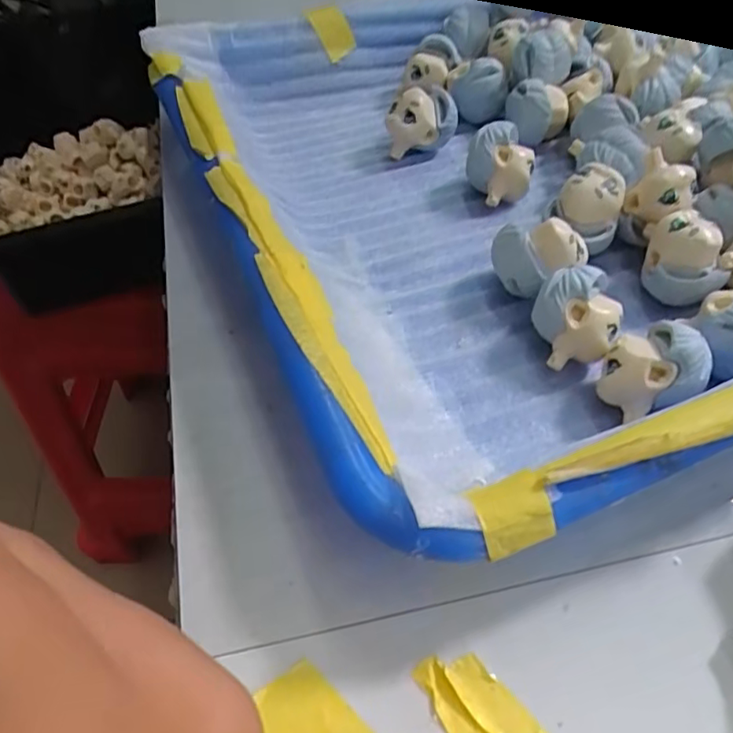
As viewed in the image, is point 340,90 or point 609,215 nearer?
point 609,215

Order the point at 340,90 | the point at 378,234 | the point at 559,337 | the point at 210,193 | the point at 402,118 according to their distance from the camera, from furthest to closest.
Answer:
the point at 340,90 → the point at 402,118 → the point at 378,234 → the point at 210,193 → the point at 559,337

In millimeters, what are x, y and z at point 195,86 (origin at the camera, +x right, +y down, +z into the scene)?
(-66, -107, 234)

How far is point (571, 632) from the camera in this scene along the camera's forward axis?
0.13m

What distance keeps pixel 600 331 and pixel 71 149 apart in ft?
1.76

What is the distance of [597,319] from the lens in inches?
6.40

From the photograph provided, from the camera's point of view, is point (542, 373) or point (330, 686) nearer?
point (330, 686)

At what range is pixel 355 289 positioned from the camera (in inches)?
7.56

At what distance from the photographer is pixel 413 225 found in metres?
0.22

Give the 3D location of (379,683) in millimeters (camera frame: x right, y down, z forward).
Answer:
(3, 68, 123)

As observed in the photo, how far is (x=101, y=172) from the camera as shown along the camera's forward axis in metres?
0.53

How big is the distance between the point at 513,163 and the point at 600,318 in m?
0.08

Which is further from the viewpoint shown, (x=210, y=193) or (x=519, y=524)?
(x=210, y=193)

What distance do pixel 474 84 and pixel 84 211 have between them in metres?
0.39

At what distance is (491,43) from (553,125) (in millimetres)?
56

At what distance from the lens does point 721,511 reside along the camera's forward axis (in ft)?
0.49

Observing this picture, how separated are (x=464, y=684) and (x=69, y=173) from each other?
54.9cm

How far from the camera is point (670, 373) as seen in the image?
0.501 ft

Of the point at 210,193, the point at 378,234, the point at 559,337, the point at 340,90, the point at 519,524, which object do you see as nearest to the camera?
the point at 519,524

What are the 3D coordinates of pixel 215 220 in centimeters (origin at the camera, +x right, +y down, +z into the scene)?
(-4.8, -4.6, 18.9)

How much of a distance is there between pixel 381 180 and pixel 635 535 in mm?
161

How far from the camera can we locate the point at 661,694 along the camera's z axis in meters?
0.12

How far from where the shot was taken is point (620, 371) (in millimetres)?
155
